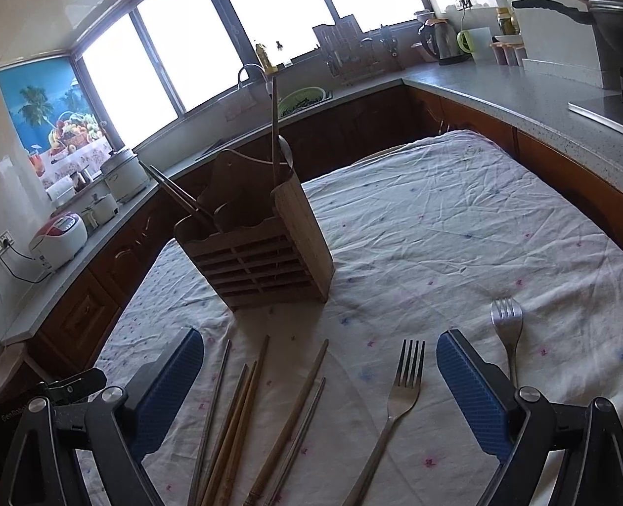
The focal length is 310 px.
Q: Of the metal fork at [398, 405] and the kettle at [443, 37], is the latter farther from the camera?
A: yes
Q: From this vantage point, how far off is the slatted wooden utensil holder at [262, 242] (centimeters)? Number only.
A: 31.1
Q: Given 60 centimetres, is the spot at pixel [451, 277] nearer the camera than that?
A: yes
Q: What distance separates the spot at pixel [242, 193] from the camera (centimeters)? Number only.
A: 34.6
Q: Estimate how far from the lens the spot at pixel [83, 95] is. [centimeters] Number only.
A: 175.5
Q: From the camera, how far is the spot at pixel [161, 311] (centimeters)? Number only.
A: 47.4
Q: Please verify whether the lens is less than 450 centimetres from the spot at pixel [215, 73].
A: yes
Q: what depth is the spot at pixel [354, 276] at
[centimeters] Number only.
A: 35.3
